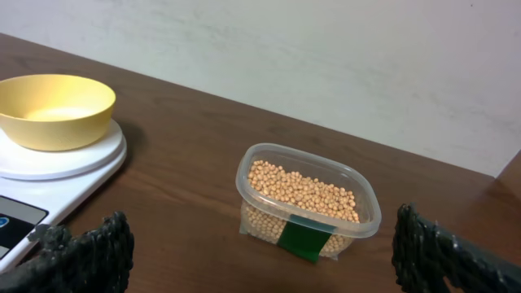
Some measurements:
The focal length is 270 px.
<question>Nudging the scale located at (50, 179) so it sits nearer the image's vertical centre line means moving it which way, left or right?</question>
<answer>Right</answer>
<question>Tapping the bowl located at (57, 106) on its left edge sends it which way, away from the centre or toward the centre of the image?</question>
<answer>Toward the centre</answer>
